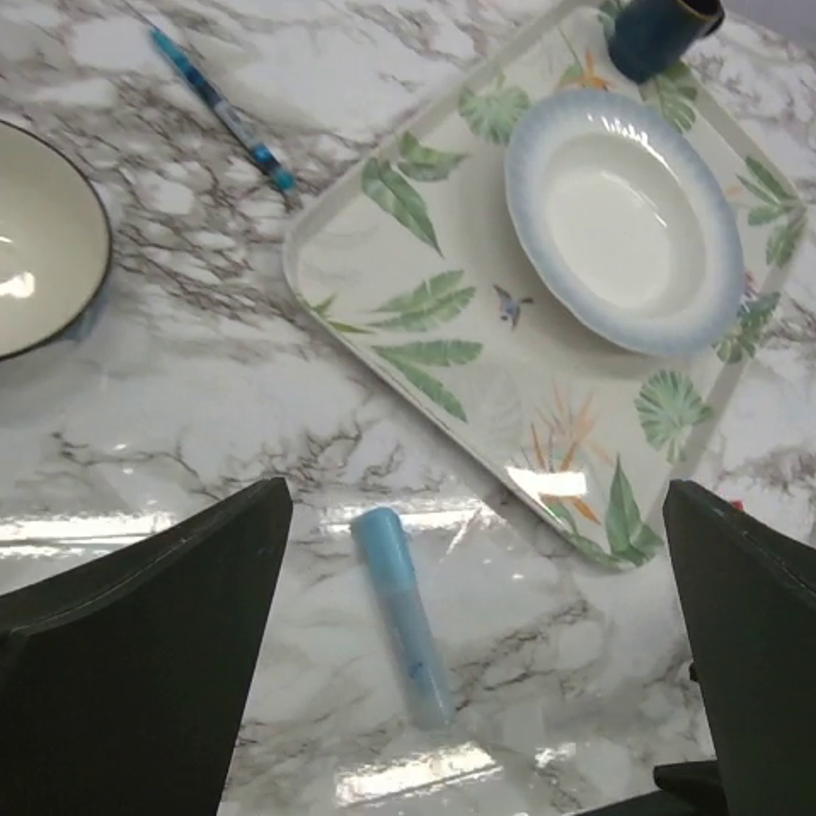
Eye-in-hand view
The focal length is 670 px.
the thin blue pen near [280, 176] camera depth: 39.8 cm
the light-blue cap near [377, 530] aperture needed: 2.3 cm
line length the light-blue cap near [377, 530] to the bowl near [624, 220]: 30.3 cm
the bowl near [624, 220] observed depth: 50.8 cm
